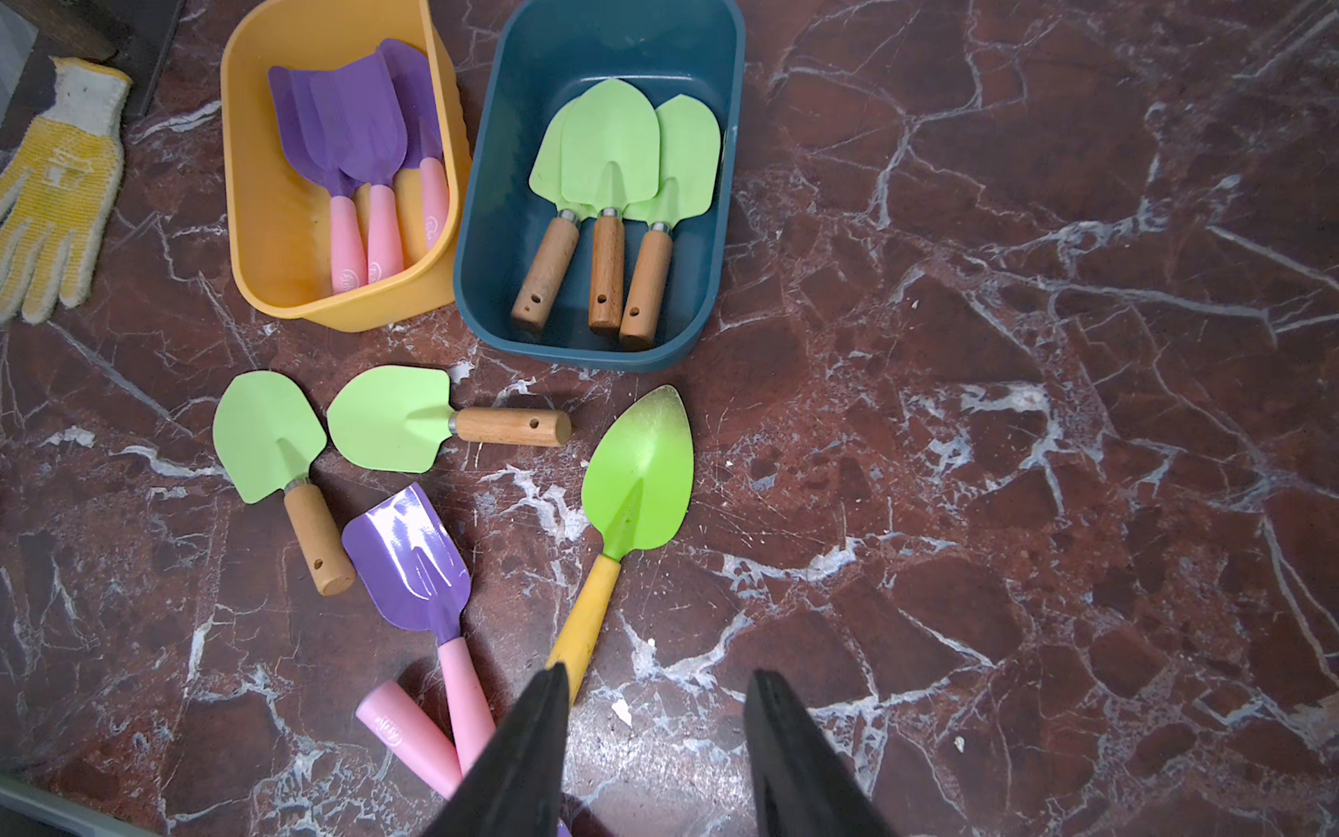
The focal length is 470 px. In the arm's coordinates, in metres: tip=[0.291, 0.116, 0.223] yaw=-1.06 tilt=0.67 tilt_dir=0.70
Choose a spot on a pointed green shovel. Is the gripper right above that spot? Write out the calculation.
Pointed green shovel: pixel (639, 475)
Where the gripper would land: (706, 574)
Offset right in the image ≈ -0.044 m
Offset up in the image ≈ 0.060 m
Image right, in the arm's axes = (cos(yaw), sin(yaw)) = (cos(-1.06), sin(-1.06)) = (0.489, -0.872)
Image up, in the arm's axes = (-sin(yaw), cos(yaw)) = (0.872, 0.489)
Move = offset right × image right + offset up × image up = -0.044 × (0.489, -0.872) + 0.060 × (0.872, 0.489) = (0.031, 0.068) m
Goal = tip + move = (0.291, 0.116) + (0.031, 0.068) = (0.322, 0.184) m
Length of the move = √(0.031² + 0.068²) = 0.075 m
Lined up (within 0.02 m)? 0.075 ≥ 0.02, so no
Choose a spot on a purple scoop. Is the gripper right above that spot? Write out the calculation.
Purple scoop: pixel (402, 550)
Where the gripper would land: (706, 574)
Offset right in the image ≈ -0.205 m
Offset up in the image ≈ 0.012 m
Image right, in the arm's axes = (cos(yaw), sin(yaw)) = (cos(-1.06), sin(-1.06)) = (0.489, -0.872)
Image up, in the arm's axes = (-sin(yaw), cos(yaw)) = (0.872, 0.489)
Move = offset right × image right + offset up × image up = -0.205 × (0.489, -0.872) + 0.012 × (0.872, 0.489) = (-0.090, 0.185) m
Goal = tip + move = (0.291, 0.116) + (-0.090, 0.185) = (0.201, 0.301) m
Length of the move = √((-0.090)² + 0.185²) = 0.206 m
Lined up (within 0.02 m)? 0.206 ≥ 0.02, so no
